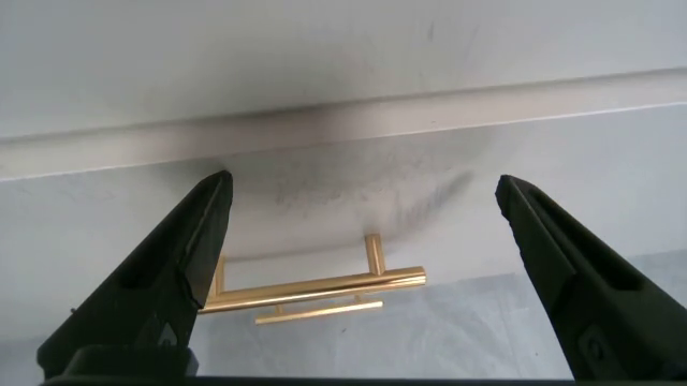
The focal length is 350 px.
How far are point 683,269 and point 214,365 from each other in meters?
0.849

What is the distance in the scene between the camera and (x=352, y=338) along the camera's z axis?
60.4 centimetres

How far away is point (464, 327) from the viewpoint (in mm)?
606

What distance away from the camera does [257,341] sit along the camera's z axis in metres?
0.607

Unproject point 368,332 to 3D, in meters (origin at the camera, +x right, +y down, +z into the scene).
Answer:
(0.047, 0.245, 0.607)

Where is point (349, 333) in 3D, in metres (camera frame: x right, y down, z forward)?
(0.013, 0.247, 0.607)

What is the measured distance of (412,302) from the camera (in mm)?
626

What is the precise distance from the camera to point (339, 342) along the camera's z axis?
60.2cm

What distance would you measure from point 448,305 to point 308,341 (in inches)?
9.98

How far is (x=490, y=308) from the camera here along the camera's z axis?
619 mm

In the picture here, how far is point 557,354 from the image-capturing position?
577 millimetres

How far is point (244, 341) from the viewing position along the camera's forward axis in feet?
1.995
